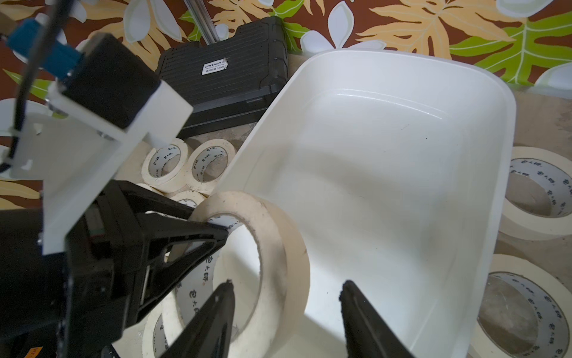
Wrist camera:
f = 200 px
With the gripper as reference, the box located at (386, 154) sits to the right.
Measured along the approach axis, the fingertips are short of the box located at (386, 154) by 0.28 metres.
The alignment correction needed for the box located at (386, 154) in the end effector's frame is 0.18 metres right and 0.04 metres down.
